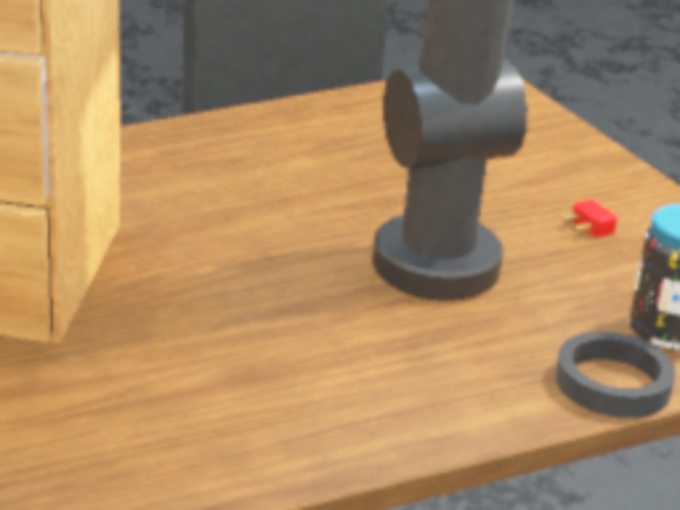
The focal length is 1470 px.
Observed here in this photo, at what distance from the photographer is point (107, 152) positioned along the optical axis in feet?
4.939

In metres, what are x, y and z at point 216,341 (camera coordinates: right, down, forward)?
(-0.119, 0.084, 1.432)

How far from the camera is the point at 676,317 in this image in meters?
1.457

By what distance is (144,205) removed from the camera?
1.645 meters

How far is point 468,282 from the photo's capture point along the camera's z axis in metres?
1.515

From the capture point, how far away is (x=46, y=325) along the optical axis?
1384mm

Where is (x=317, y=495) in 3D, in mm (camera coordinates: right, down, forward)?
(-21, 200, 1256)

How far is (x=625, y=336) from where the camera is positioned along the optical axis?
1454 millimetres

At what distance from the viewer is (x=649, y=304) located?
1.465 m

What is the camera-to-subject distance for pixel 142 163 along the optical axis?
173.0cm

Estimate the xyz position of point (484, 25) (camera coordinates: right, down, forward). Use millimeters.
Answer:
(129, -211, 1389)

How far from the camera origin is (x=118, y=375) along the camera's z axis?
53.97 inches
